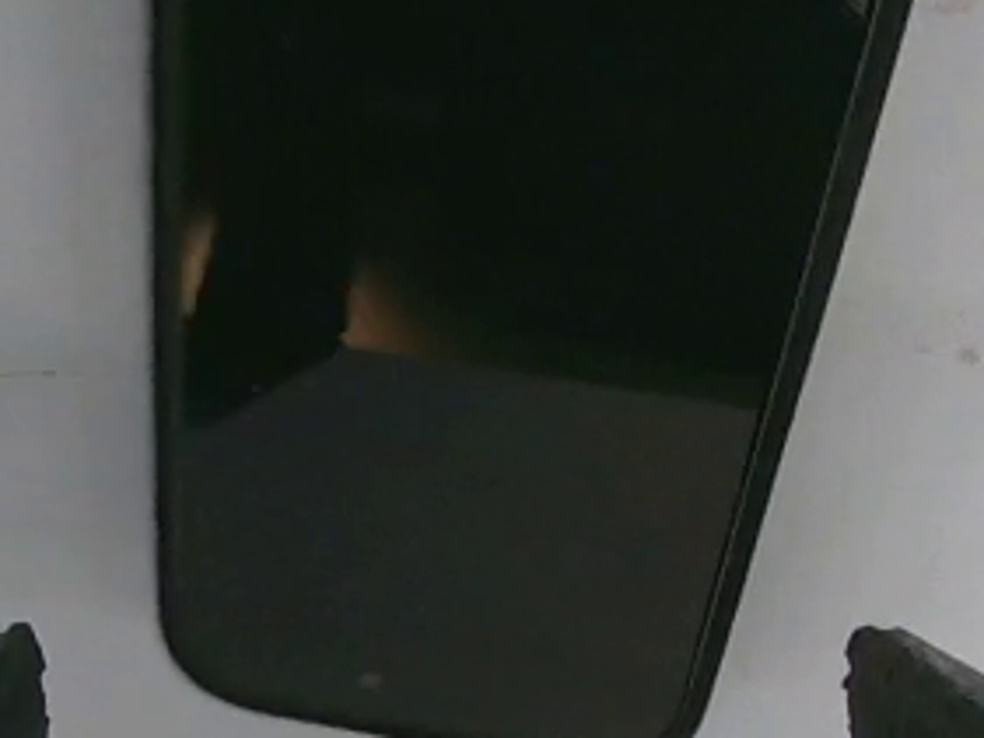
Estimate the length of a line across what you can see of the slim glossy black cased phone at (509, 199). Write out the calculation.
Actual size ≈ 7.9 cm
Edge pixels: (155, 199), (852, 199)
Size in pixels = 852 - 155 = 697 px
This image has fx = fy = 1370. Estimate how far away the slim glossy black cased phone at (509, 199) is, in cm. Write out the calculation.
Distance = focal length · actual size / size in pixels = 1370 · 7.9 / 697 = 15.5 cm
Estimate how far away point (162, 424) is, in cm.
17.6
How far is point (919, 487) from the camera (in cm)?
16.9
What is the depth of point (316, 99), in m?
0.149
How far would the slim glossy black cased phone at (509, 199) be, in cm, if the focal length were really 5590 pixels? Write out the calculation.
Distance = focal length · actual size / size in pixels = 5590 · 7.9 / 697 = 63.4 cm
